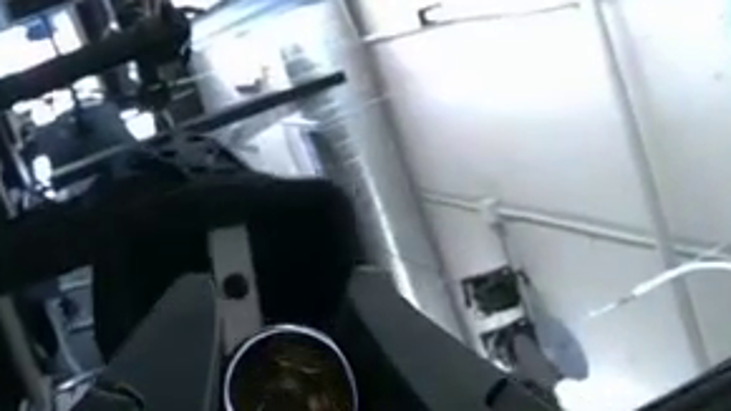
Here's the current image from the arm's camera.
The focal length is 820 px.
Calculate the distance from pixel x=160, y=263 to pixel x=616, y=271. Measure in m.
3.51 m
Please report the distance between the lens and pixel x=291, y=286. Measure in m.
0.20 m
which of pixel x=616, y=271 and pixel x=447, y=278 does the camera see from farther away
pixel x=447, y=278
